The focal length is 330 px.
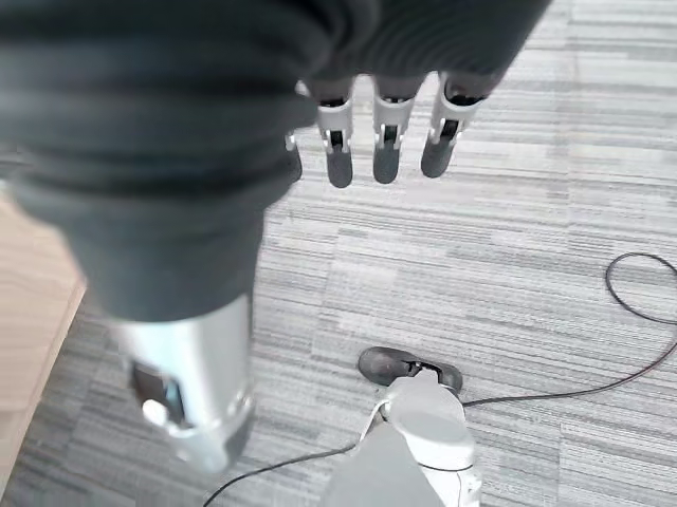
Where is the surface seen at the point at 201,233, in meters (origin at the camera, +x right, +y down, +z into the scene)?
(-0.024, -0.007, 0.065)

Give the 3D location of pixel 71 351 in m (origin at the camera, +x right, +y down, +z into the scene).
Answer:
(-0.595, 0.194, 0.794)

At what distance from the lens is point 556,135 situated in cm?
70.6

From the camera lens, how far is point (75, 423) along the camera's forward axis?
0.731 meters

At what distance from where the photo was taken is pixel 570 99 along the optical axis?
0.726m

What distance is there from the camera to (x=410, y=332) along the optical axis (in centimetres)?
64.1

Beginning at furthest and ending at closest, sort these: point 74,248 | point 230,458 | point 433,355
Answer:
1. point 433,355
2. point 230,458
3. point 74,248

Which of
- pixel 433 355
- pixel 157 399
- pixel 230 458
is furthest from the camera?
pixel 433 355

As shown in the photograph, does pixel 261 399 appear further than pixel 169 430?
Yes

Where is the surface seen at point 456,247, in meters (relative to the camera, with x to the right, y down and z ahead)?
(0.271, -0.045, 0.677)

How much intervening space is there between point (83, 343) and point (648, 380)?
113.3cm

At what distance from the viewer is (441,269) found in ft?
2.191

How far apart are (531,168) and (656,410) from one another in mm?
479

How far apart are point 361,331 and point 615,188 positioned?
56.4 centimetres

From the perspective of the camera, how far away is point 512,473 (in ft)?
1.791

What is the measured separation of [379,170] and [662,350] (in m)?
0.672

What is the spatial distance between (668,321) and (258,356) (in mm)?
735

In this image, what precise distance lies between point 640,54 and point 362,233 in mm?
731

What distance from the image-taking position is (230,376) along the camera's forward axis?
0.092 meters

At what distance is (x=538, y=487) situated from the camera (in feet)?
1.746

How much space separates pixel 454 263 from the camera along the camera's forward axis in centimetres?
66.7

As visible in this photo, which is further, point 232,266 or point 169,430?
point 169,430

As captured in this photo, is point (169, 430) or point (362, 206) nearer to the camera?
point (169, 430)
